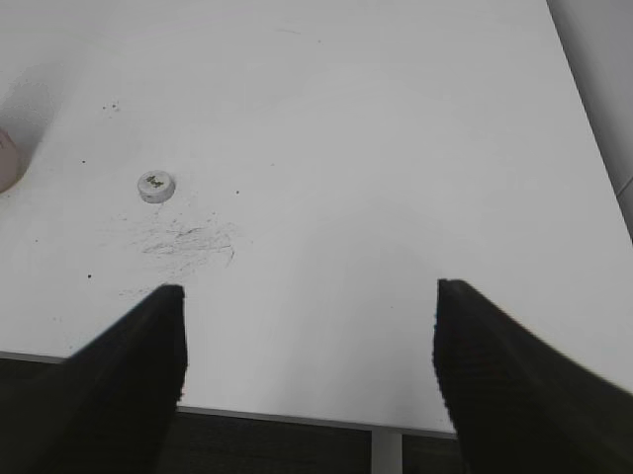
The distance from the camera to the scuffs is 41 centimetres.
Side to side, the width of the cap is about 3 centimetres.
